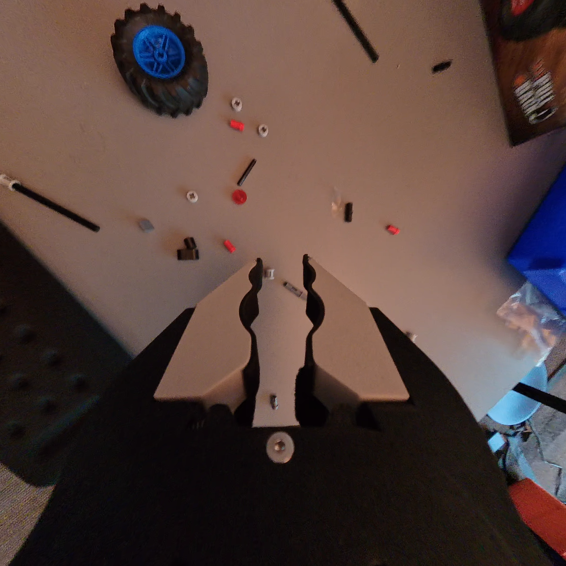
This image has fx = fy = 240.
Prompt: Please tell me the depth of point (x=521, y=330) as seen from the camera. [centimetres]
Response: Approx. 24.2cm.

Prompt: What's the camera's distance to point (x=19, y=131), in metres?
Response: Approx. 0.157m.

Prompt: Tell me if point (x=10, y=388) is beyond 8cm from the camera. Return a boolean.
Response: True

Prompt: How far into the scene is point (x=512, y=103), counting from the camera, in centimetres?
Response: Approx. 21.9cm.

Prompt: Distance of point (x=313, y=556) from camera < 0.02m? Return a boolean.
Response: False

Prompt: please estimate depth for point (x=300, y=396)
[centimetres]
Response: Approx. 20.7cm.

